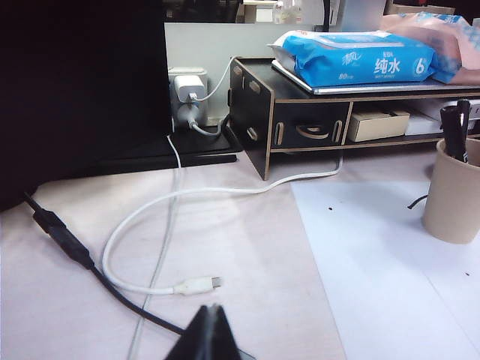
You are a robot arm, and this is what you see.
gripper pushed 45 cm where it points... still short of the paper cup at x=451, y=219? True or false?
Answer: false
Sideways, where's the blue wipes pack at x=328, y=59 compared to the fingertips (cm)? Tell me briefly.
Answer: Should be 10.3 cm to the right.
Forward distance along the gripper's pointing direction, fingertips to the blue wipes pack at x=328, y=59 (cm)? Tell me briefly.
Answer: 35.6 cm ahead.
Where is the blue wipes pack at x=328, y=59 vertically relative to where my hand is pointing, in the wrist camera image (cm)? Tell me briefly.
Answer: 1.0 cm up relative to the gripper axis.
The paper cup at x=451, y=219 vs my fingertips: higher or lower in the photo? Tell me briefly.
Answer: The paper cup at x=451, y=219 is higher in the photo.
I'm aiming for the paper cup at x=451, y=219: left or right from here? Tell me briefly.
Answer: Easy: right.
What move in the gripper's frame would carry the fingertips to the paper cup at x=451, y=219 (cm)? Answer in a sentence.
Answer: The gripper should go 21.5 cm to the right, 12.3 cm down and 22.3 cm forward.
